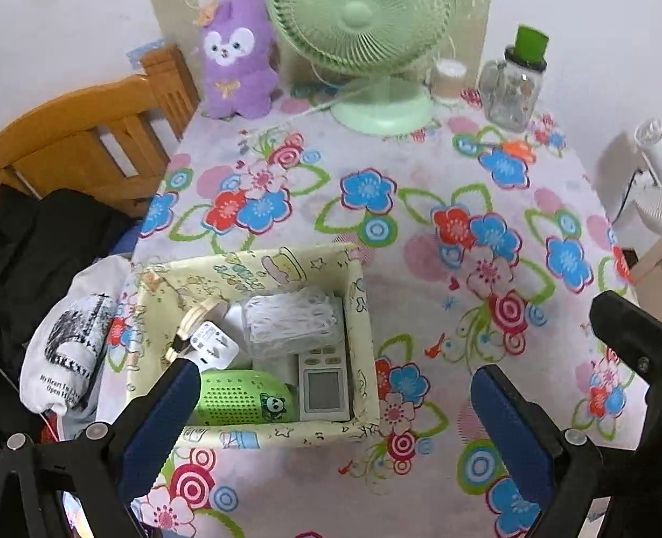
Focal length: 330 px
Not the pixel distance, the real one: how far is pixel 414,110 from pixel 259,530 in cm? Reply in plain English. -> Around 59.9 cm, point to point.
Not the pixel distance, the real one: how far is pixel 412,430 from pixel 251,64 in cm? Reply in plain English. -> Around 54.9 cm, point to point.
Not the pixel distance, the real one: how far is pixel 525,15 from pixel 275,278 in cm? Reply in plain English. -> Around 62.4 cm, point to point.
For this image, is pixel 525,15 less than 17 cm away from the camera? -> no
I'd like the distance from the camera to pixel 504,102. Give it in cm. Reply in plain English. -> I'd estimate 43.7 cm.
Is pixel 251,64 less than 30 cm away from where the picture was taken? -> no
How much farther away does pixel 414,110 sit than pixel 275,278 in cm? Reply in plain English. -> That's about 18.3 cm.
How far does pixel 259,530 lie from the point of view of this shot in cm? Reply in plain English. -> That's 23.9 cm.
